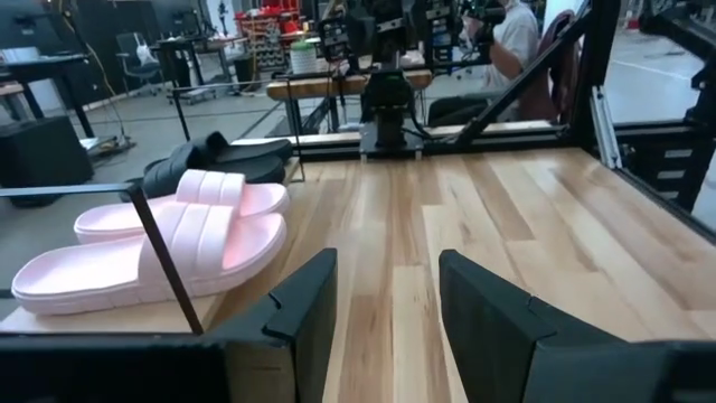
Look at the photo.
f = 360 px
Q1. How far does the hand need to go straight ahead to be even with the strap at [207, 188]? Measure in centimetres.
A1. 31.2 centimetres

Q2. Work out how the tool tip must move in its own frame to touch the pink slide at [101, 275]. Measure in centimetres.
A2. Left: 25.0 centimetres, down: 12.0 centimetres and forward: 19.2 centimetres

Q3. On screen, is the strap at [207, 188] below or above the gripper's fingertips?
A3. Above

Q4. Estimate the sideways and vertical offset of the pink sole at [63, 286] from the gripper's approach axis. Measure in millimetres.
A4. Left: 278 millimetres and down: 124 millimetres

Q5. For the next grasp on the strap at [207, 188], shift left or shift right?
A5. Left

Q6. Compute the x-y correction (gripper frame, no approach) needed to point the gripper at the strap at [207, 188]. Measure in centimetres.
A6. Left: 19.2 centimetres and down: 7.3 centimetres

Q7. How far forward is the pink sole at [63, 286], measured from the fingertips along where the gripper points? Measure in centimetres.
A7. 18.1 centimetres

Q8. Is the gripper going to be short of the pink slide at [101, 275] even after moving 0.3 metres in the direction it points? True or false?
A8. False

